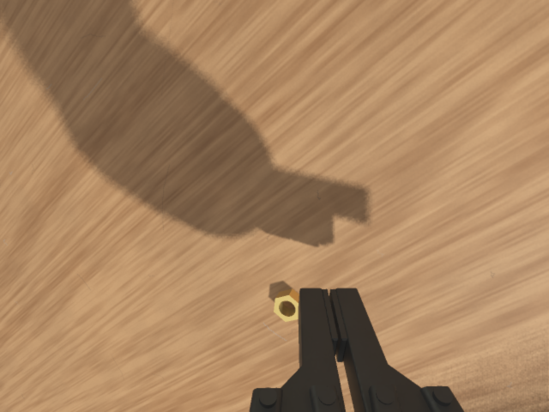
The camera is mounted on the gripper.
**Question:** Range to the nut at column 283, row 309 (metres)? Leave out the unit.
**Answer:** 0.165

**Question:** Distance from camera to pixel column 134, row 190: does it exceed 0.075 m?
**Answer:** Yes.

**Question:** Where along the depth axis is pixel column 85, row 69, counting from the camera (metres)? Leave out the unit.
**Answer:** 0.171

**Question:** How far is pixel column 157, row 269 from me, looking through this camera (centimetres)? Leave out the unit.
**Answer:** 18.9

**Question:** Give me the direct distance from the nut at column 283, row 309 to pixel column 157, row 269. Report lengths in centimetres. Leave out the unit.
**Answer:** 7.6

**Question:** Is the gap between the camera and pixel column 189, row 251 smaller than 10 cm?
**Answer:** No.

